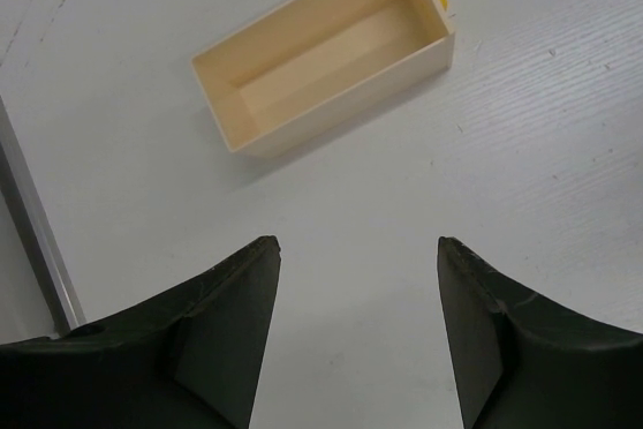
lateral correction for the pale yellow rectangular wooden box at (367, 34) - Right by 0.1 inches
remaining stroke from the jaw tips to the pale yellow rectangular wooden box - 9.7 inches
